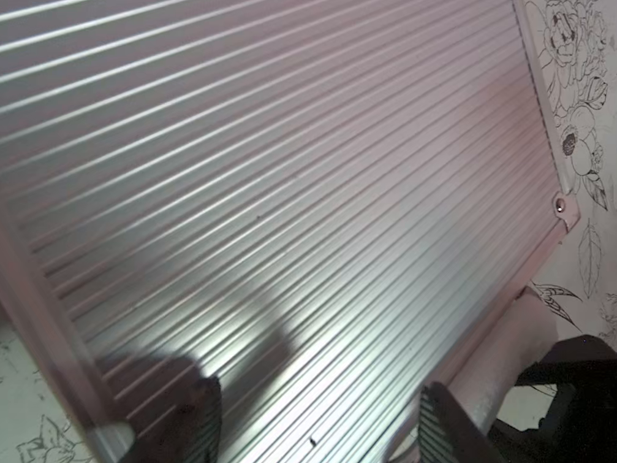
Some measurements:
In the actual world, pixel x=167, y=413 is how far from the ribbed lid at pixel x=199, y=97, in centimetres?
7 centimetres.
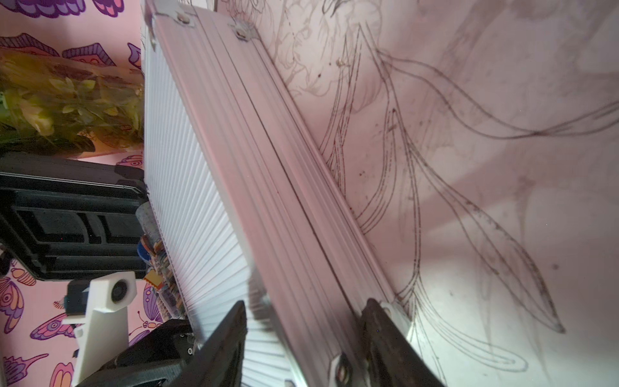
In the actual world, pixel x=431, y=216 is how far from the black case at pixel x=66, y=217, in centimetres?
58 centimetres.
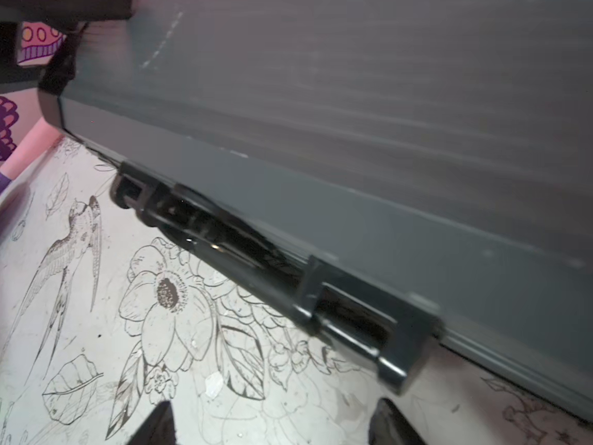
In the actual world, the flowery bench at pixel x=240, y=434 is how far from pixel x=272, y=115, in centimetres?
14 centimetres.
